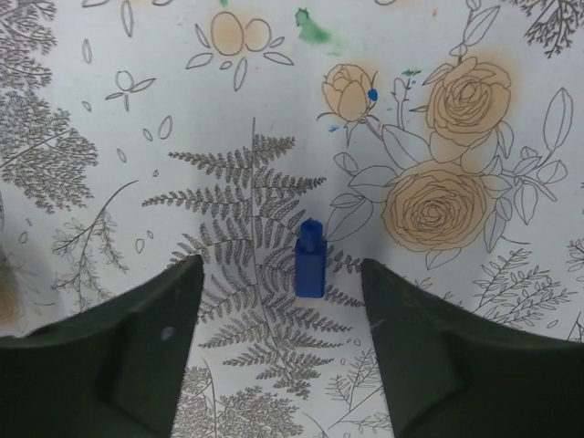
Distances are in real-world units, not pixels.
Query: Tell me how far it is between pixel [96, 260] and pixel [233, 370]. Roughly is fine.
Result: ~4 inches
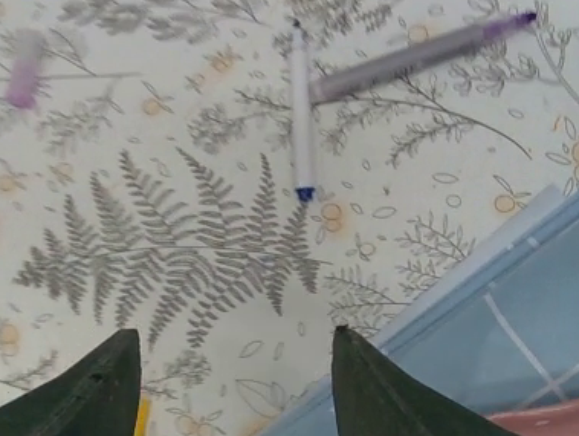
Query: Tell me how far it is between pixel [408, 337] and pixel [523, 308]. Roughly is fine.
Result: ~2 inches
